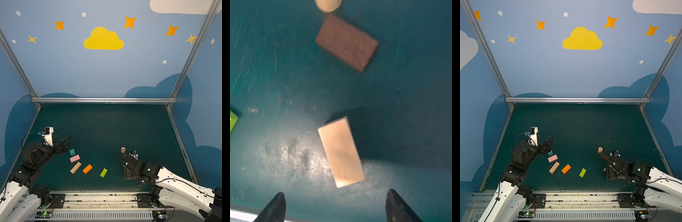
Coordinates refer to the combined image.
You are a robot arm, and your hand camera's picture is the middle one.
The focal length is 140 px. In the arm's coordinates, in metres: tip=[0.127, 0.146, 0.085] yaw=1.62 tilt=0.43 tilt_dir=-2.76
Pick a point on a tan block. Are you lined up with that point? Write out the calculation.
Tan block: pixel (341, 152)
Going straight down, the gripper lands at: (337, 168)
Gap right in the image ≈ 0.004 m
Gap up in the image ≈ 0.016 m
Image right, in the arm's axes = (cos(yaw), sin(yaw)) = (cos(1.62), sin(1.62)) = (-0.049, 0.999)
Image up, in the arm's axes = (-sin(yaw), cos(yaw)) = (-0.999, -0.049)
Move = gap right × image right + gap up × image up = 0.004 × (-0.049, 0.999) + 0.016 × (-0.999, -0.049) = (-0.016, 0.003) m
Goal = tip + move = (0.127, 0.146) + (-0.016, 0.003) = (0.111, 0.149) m
Distance to move = √((-0.016)² + 0.003²) = 0.016 m
Lined up (within 0.02 m)? 0.016 < 0.02, so yes
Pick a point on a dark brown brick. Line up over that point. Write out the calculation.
Dark brown brick: pixel (346, 42)
Going straight down, the gripper lands at: (337, 168)
Gap right in the image ≈ 0.008 m
Gap up in the image ≈ 0.119 m
Image right, in the arm's axes = (cos(yaw), sin(yaw)) = (cos(1.62), sin(1.62)) = (-0.049, 0.999)
Image up, in the arm's axes = (-sin(yaw), cos(yaw)) = (-0.999, -0.049)
Move = gap right × image right + gap up × image up = 0.008 × (-0.049, 0.999) + 0.119 × (-0.999, -0.049) = (-0.119, 0.002) m
Goal = tip + move = (0.127, 0.146) + (-0.119, 0.002) = (0.008, 0.148) m
Distance to move = √((-0.119)² + 0.002²) = 0.119 m
Lined up before the move (within 0.02 m)? 0.119 ≥ 0.02, so no
